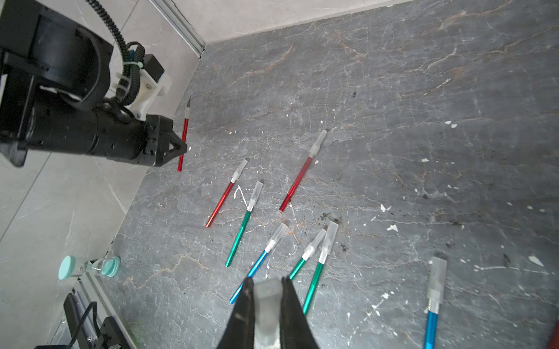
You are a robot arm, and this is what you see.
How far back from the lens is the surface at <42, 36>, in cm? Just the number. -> 16.1
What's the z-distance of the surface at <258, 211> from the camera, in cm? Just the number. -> 34.0
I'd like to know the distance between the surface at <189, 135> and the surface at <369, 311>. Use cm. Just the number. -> 49.7
